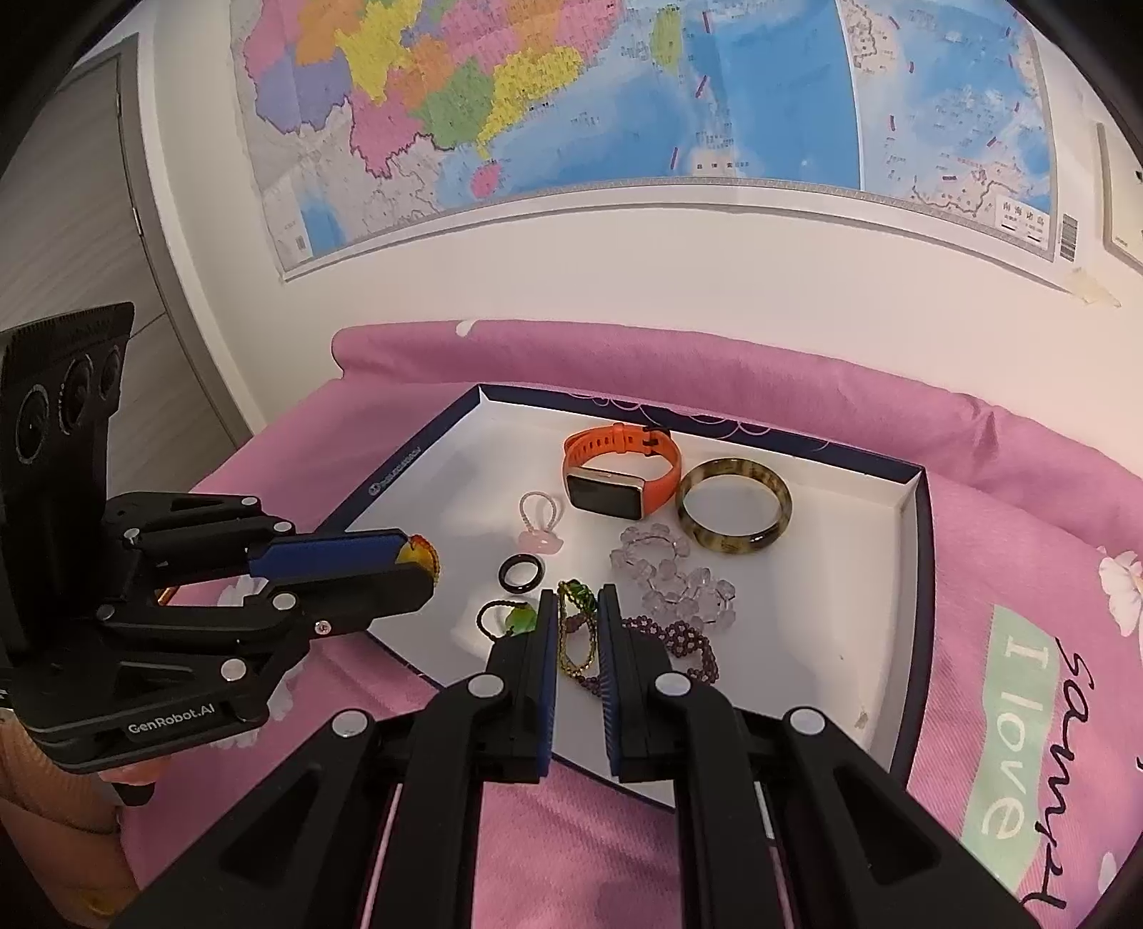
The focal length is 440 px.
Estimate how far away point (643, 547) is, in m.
0.210
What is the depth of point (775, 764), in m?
0.062
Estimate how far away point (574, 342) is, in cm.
33.2
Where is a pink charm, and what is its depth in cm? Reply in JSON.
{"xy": [537, 540], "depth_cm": 22.5}
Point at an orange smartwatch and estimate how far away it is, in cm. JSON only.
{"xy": [597, 492], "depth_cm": 22.3}
